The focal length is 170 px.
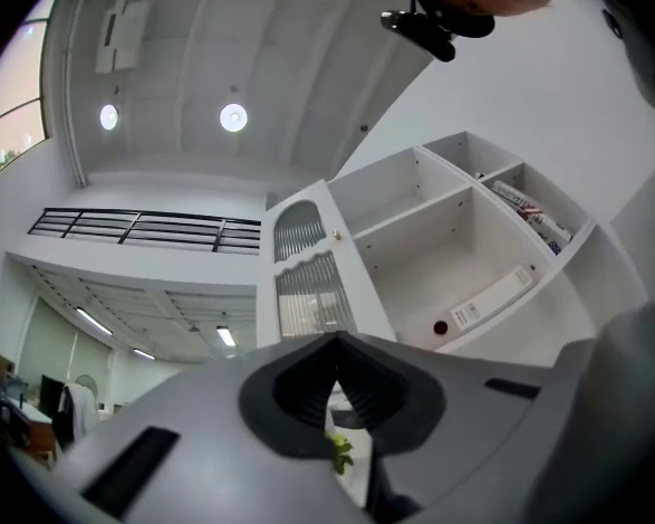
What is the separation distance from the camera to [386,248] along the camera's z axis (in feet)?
1.598

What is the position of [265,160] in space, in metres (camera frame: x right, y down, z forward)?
(-1.571, -2.496, 3.642)

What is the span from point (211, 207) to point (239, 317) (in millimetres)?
2082

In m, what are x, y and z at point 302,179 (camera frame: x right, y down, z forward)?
(-0.632, -2.078, 3.946)

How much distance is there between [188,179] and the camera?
274.3cm

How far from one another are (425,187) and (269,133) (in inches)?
159.87

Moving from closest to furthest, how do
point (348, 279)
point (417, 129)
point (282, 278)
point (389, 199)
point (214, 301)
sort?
point (348, 279) < point (282, 278) < point (389, 199) < point (417, 129) < point (214, 301)

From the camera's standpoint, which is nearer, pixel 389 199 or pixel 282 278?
pixel 282 278

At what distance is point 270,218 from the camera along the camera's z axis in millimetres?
628

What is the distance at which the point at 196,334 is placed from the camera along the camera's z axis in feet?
9.621

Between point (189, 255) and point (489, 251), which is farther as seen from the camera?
point (189, 255)

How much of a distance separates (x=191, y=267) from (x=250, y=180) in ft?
8.060

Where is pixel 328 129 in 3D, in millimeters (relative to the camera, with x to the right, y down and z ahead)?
(0, -3221, 3413)

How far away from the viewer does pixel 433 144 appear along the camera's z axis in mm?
518

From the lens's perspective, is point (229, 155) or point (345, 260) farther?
point (229, 155)

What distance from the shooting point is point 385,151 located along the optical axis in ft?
4.070

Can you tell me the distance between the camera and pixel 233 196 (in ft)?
10.403

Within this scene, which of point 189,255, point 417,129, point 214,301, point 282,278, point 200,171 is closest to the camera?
point 282,278

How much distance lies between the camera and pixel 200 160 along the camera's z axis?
2.894 meters

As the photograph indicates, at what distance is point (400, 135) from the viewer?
1.057 m

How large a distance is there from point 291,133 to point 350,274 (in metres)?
4.305

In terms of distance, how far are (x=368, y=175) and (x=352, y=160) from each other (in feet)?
5.520

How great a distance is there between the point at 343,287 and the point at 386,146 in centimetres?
144.4
